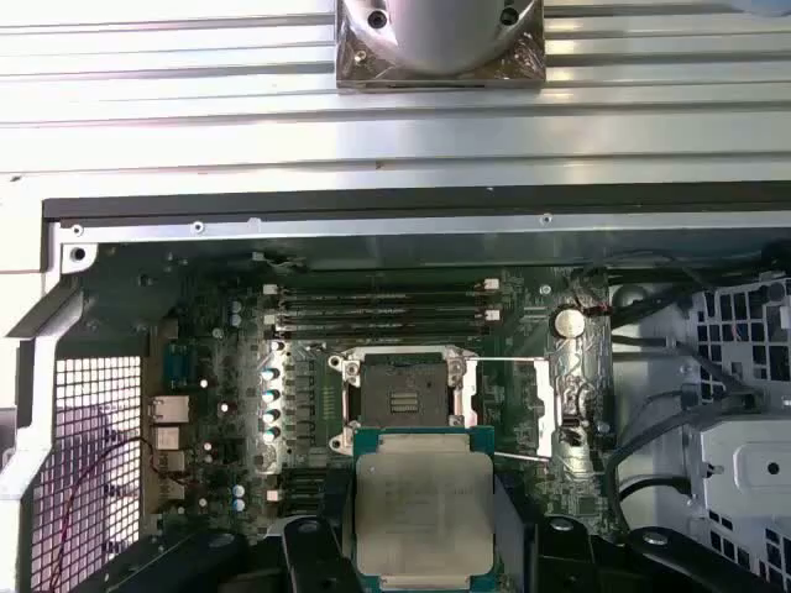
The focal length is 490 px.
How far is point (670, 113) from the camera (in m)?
0.37
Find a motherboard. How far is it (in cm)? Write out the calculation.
Position in the image: (287, 357)
Endpoints: (148, 397), (612, 397)
Apparent span = 612 - 148 = 464 px
Physical span: about 30.5 cm
Depth = focal length * physical span / apparent span = 490 * 30.5 / 464 = 32.2 cm
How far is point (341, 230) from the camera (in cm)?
19.4
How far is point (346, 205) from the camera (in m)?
0.19
